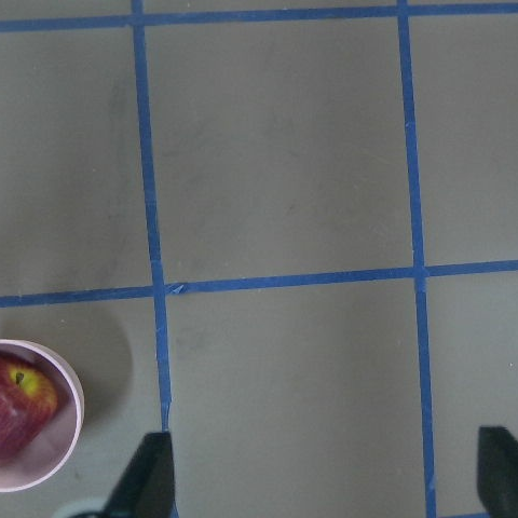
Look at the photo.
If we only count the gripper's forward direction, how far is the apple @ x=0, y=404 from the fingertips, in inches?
Approx. 7.9 in.
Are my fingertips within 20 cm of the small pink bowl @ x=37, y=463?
No.
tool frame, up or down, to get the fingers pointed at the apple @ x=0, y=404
Shift down.
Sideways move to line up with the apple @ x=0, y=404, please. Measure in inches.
Approximately 8.8 in left.
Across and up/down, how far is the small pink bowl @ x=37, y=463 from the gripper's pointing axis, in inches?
You'd move 8.6 in left and 5.3 in down.
